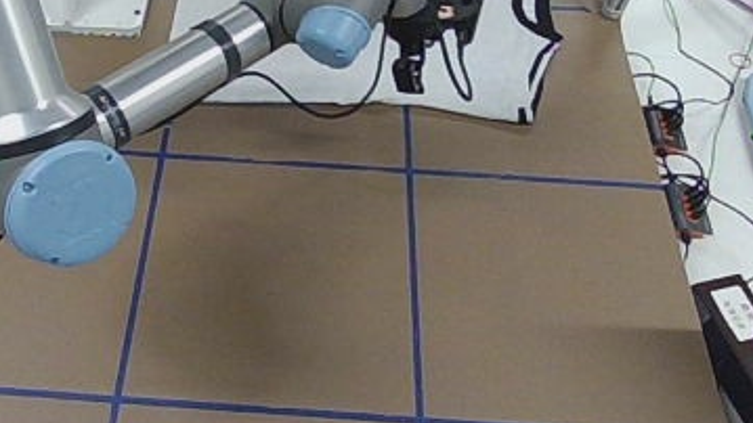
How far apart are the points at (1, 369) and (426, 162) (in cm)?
71.2
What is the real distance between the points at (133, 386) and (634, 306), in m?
0.712
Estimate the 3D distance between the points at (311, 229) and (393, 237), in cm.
12.4
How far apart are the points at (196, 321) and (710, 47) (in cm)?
118.6
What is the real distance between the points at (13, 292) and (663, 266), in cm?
95.0
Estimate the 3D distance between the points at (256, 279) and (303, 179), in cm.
19.5
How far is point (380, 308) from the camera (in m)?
1.100
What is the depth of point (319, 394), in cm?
102.8
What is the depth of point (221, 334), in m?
1.079
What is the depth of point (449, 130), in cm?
129.0
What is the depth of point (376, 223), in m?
1.183
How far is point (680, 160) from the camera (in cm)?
137.6
